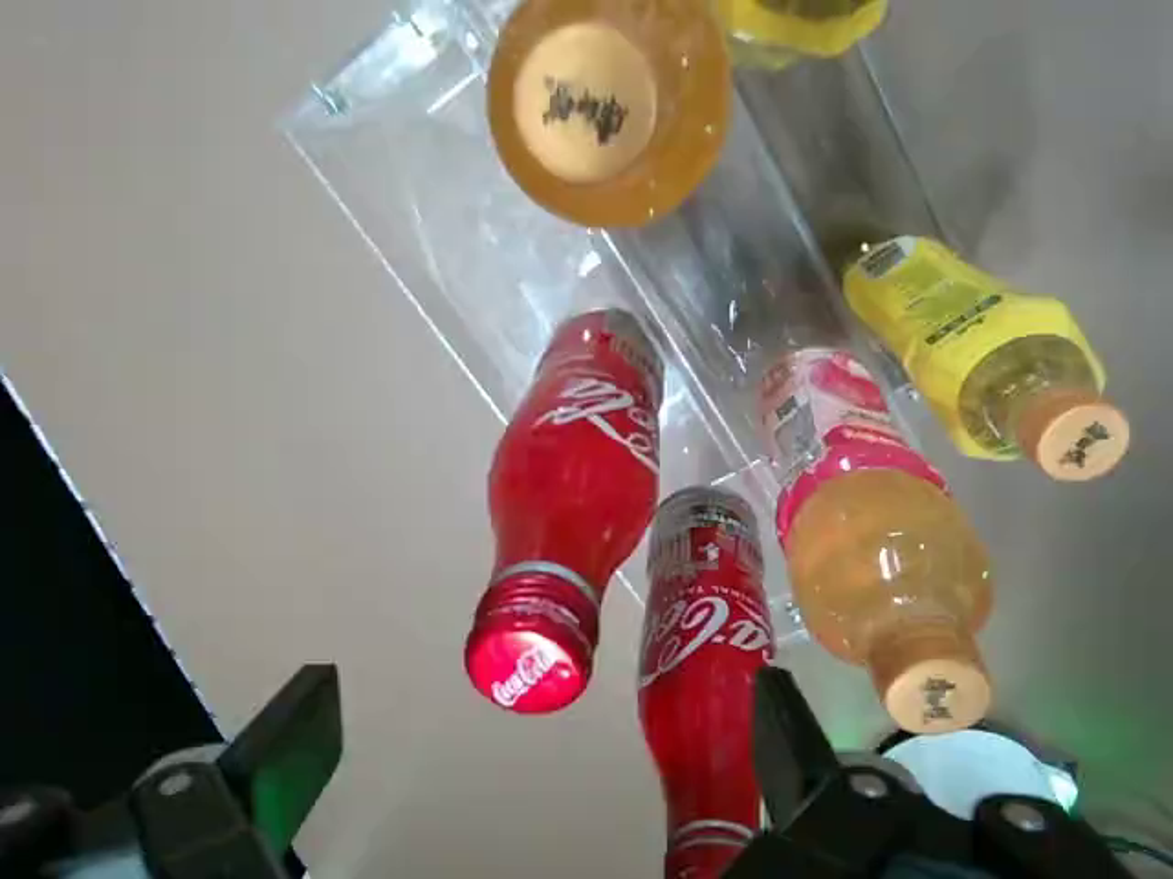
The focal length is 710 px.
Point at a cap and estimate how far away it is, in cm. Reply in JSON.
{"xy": [1069, 429], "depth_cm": 23.6}
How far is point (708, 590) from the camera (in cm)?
26.6
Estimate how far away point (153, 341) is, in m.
0.509
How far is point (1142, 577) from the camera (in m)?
0.507
